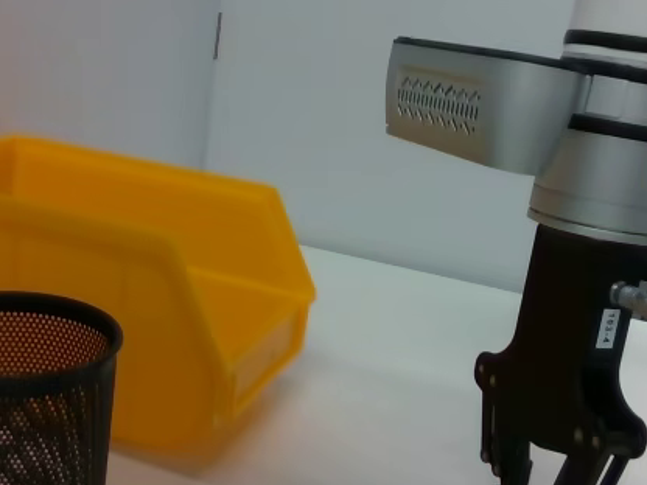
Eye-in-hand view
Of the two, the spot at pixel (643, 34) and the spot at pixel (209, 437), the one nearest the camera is the spot at pixel (643, 34).
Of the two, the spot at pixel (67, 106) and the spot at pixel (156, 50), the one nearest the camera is the spot at pixel (67, 106).
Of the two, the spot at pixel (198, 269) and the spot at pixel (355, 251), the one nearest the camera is the spot at pixel (198, 269).
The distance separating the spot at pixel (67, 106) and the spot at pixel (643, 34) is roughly 427 mm.
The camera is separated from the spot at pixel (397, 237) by 875 mm.
